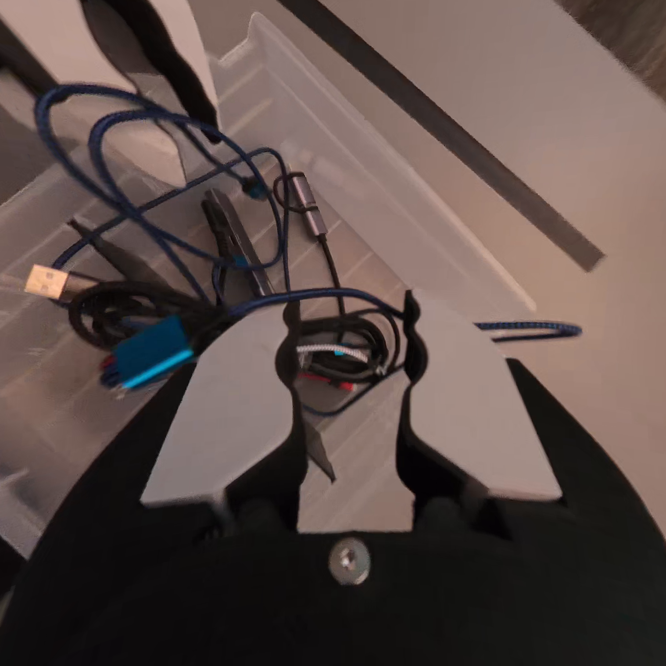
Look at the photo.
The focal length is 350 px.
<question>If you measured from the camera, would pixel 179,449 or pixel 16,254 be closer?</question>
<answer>Pixel 179,449</answer>
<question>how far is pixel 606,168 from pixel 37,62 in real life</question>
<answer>About 389 millimeters</answer>
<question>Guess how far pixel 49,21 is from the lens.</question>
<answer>About 110 millimeters</answer>
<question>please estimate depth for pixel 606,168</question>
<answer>About 294 millimeters</answer>
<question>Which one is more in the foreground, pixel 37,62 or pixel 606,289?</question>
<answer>Pixel 37,62</answer>
